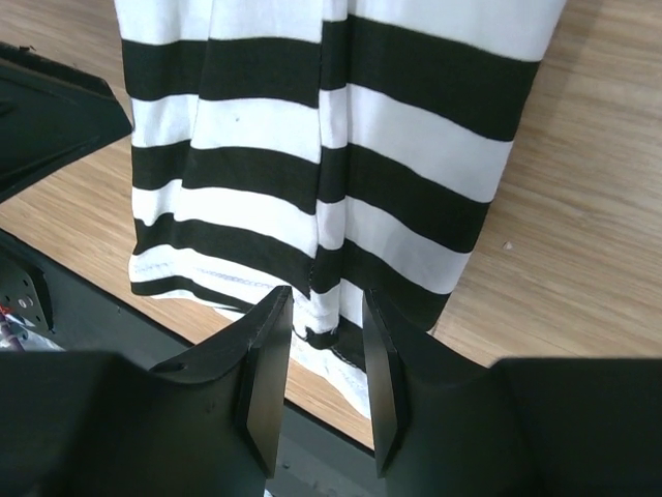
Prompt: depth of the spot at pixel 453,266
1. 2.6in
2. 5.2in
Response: 2

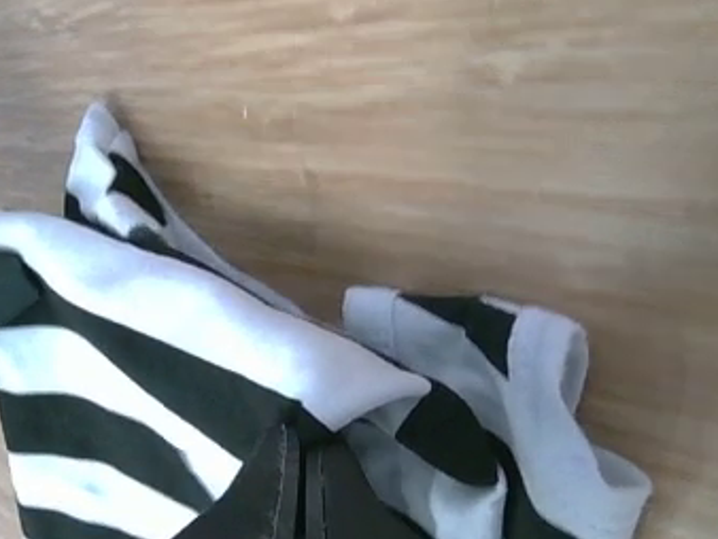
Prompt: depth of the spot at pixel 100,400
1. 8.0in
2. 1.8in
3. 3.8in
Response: 1

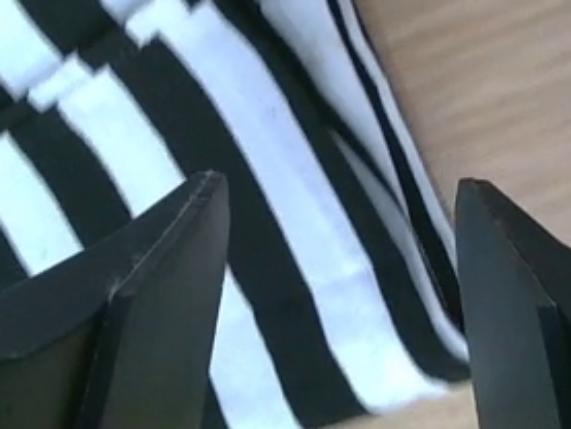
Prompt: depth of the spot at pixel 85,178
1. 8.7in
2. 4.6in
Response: 1

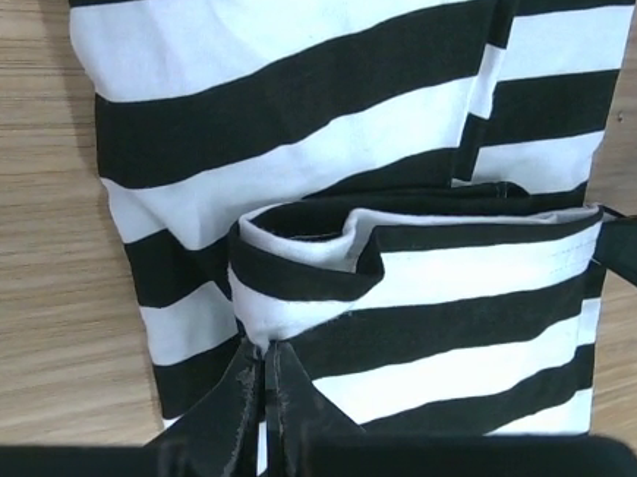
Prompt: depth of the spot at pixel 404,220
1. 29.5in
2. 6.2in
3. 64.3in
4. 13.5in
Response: 2

